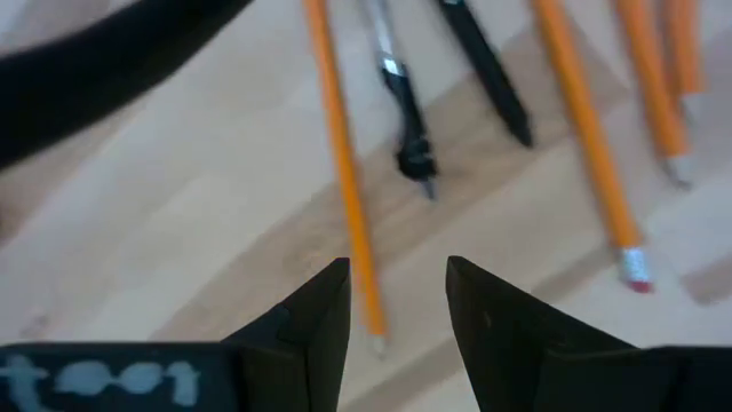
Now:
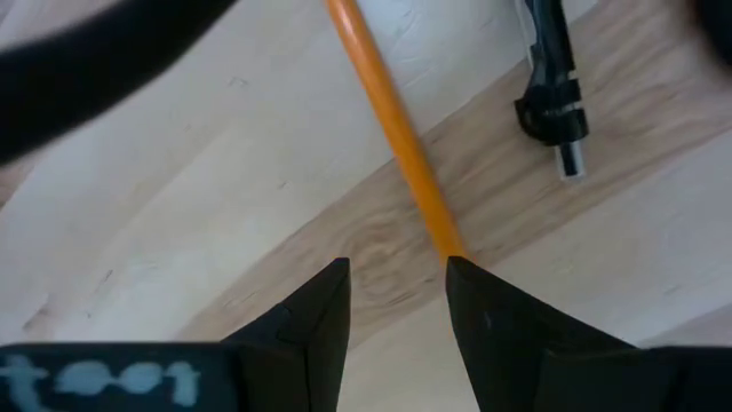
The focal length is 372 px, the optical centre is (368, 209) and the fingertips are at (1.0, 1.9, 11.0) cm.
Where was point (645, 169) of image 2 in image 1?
[477, 197]
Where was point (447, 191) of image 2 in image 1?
[366, 209]
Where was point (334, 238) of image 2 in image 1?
[281, 248]
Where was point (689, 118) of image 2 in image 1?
[500, 164]
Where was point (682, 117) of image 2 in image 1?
[496, 163]
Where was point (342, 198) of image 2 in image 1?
[287, 216]
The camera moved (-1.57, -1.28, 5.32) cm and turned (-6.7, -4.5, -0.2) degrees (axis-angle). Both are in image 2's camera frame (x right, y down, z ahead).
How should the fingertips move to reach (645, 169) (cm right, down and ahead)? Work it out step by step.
Match in image 1: (477, 197)
Lens distortion: small
Corrected for the turn = (477, 197) rotated by (6.7, 4.5, 0.2) degrees = (511, 153)
Parallax in x = 511 - 645 = -134 px
Pixels from centre = 511 - 368 = 143 px
Depth = (focal length * move right - pixels from centre * move ahead) / parallax = (372 * (-1.57) - 143 * 5.32) / (-134) = (-584.04 - 760.76) / (-134) = -1344.8 / (-134) = 10.0 cm
Right of the camera: about 7.6 cm
Down from the camera: about -1.1 cm
From the fingertips = (right, down, depth) - fingertips = (7.6, -1.1, 10.0) - (1.0, 1.9, 11.0) = (6.6, -3.0, -1.0) cm
Between the fingers? no
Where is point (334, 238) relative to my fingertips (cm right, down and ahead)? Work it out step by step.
Match in image 1: (281, 248)
Lens distortion: small
Corrected for the turn = (281, 248) rotated by (6.7, 4.5, 0.2) degrees = (312, 204)
Parallax in y = 204 - 238 = -34 px
Pixels from centre = 204 - 209 = -5 px
Depth = (focal length * move down - pixels from centre * move ahead) / parallax = (372 * (-1.28) - (-5) * 5.32) / (-34) = (-476.16 - (-26.6)) / (-34) = -449.56 / (-34) = 13.2 cm
Right of the camera = (x - centre x) * depth / focal length = (334 - 368) * 13.2 / 372 = -1.2 cm
Down from the camera = (y - centre y) * depth / focal length = (238 - 209) * 13.2 / 372 = 1.0 cm
From the fingertips = (right, down, depth) - fingertips = (-1.2, 1.0, 13.2) - (1.0, 1.9, 11.0) = (-2.2, -0.9, 2.2) cm
Between the fingers? no
